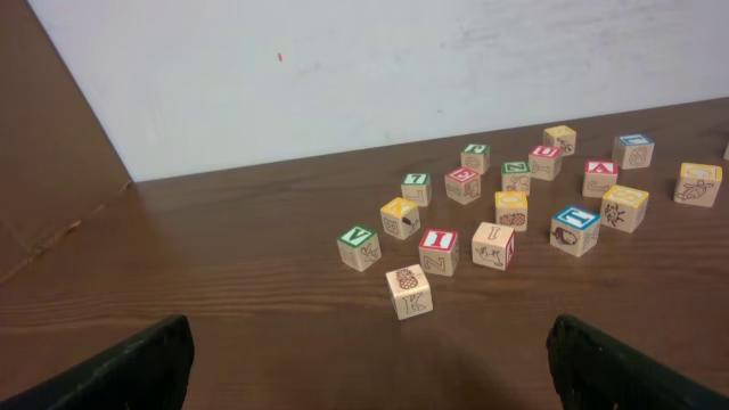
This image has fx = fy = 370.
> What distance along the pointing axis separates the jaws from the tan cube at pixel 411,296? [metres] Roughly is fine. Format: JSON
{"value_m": 0.16}
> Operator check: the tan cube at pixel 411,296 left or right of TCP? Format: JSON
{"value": "right"}
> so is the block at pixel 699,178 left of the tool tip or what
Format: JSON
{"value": false}
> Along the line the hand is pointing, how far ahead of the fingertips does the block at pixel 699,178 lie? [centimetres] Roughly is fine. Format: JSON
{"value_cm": 25}
